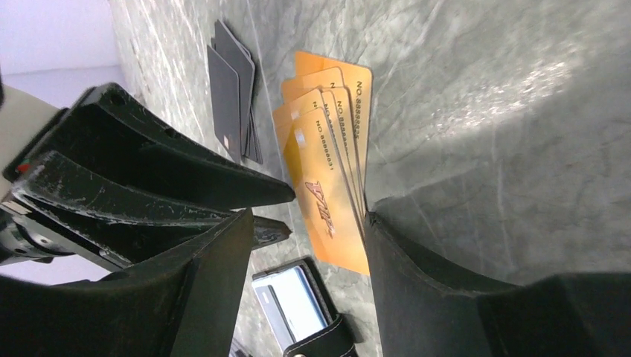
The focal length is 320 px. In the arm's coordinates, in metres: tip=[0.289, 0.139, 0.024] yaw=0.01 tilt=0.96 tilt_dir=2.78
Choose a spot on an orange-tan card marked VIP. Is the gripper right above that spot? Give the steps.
Orange-tan card marked VIP: pixel (309, 154)
Where the gripper would land: (346, 199)
Error right in the picture ~ -0.029 m
Error up in the picture ~ 0.013 m
Picture right, in the arm's axes = (cos(yaw), sin(yaw)) = (cos(0.01), sin(0.01)) = (1.000, 0.010)
Picture up, in the arm's axes = (-sin(yaw), cos(yaw)) = (-0.010, 1.000)
Move = error right * picture right + error up * picture up = -0.029 * (1.000, 0.010) + 0.013 * (-0.010, 1.000) = (-0.029, 0.013) m
Target = tip + move = (0.289, 0.139) + (-0.029, 0.013) = (0.260, 0.152) m
Length of the move = sqrt((-0.029)**2 + 0.013**2) = 0.032 m
Lined up (within 0.02 m)? 0.032 >= 0.02, so no
